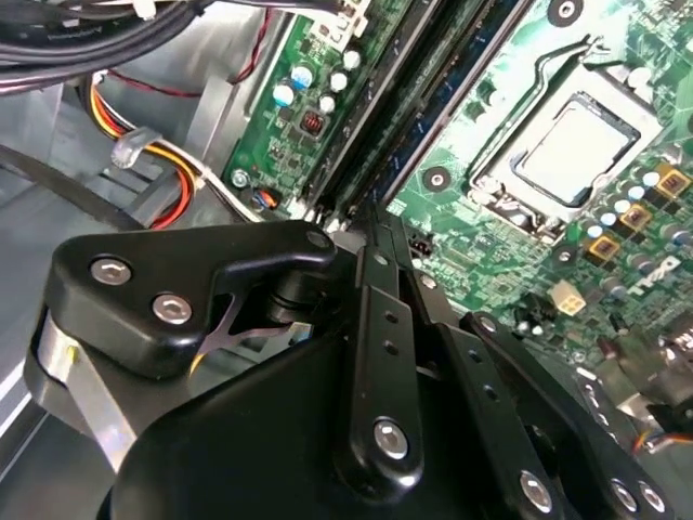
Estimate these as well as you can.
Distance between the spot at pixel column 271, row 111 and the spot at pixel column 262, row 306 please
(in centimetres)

9.1

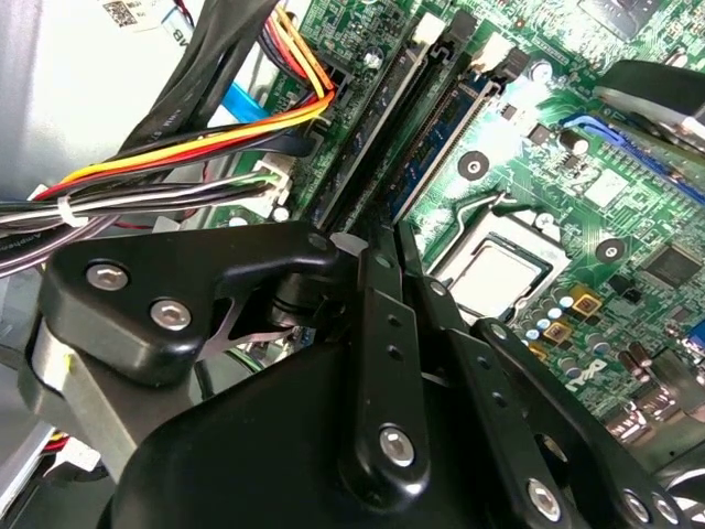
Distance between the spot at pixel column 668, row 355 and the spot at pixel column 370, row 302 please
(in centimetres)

19.7

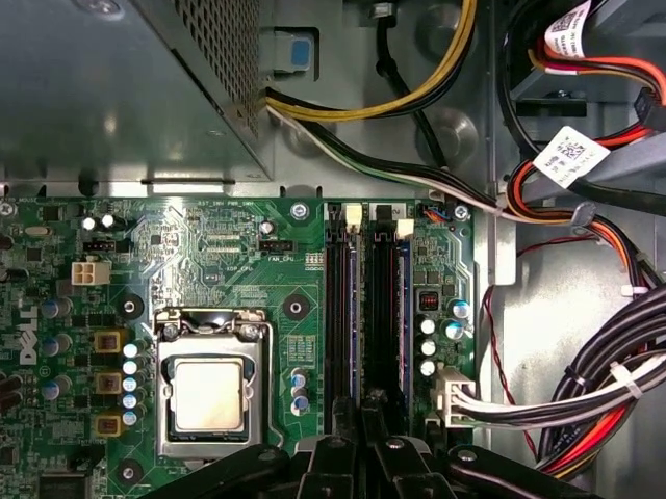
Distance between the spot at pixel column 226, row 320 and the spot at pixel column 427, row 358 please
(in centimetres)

9.0

